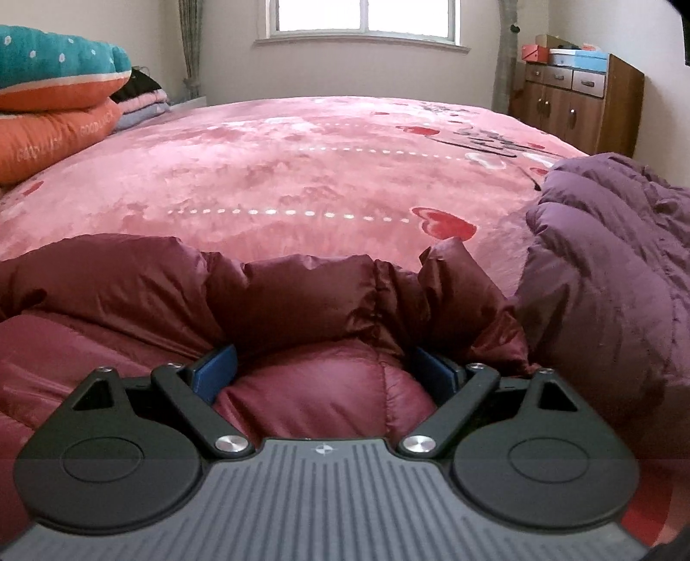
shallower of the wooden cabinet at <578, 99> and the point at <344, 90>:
the wooden cabinet at <578, 99>
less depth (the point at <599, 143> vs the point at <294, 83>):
the point at <599, 143>
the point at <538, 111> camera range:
1.51 m
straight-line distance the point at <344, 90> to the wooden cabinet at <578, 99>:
1.61 m
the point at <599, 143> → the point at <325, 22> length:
2.00 m
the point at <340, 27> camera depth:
1.79 m
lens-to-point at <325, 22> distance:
1.76 m
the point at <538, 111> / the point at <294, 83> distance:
1.72 m
